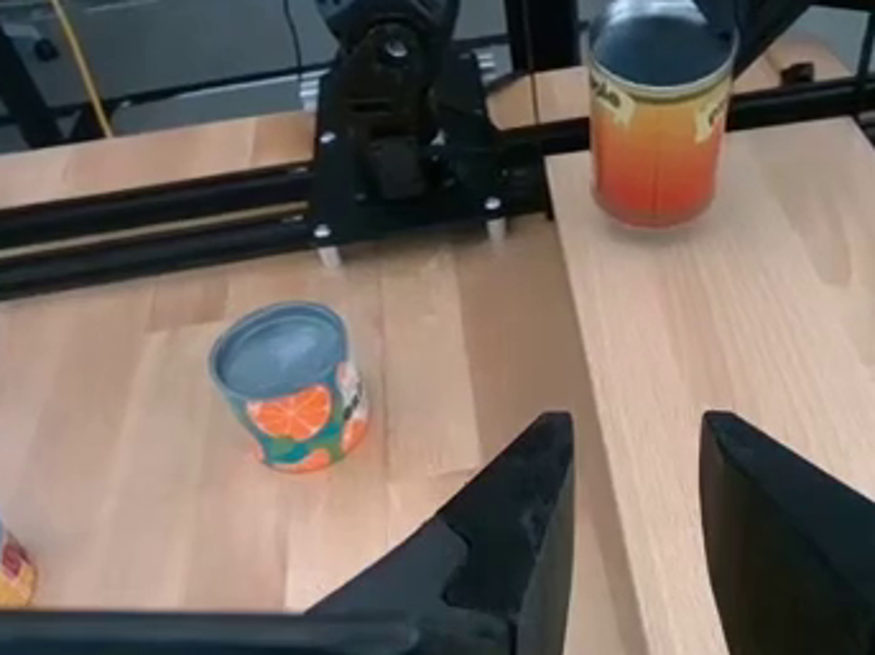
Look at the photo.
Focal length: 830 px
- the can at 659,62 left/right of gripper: Right
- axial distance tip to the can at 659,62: 28.4 cm
